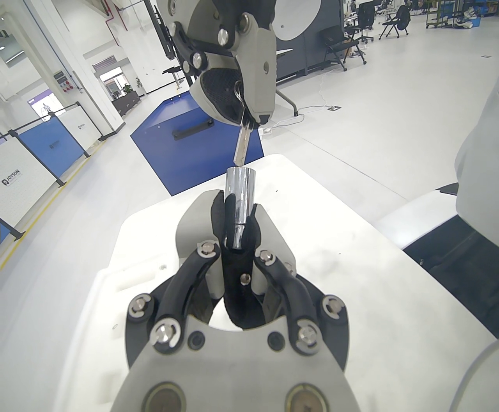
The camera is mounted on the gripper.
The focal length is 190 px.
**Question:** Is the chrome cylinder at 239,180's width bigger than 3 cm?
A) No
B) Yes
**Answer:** A

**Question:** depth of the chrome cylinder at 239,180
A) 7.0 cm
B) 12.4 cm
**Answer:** B

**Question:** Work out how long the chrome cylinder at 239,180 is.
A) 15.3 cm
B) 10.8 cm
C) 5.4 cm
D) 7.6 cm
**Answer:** C

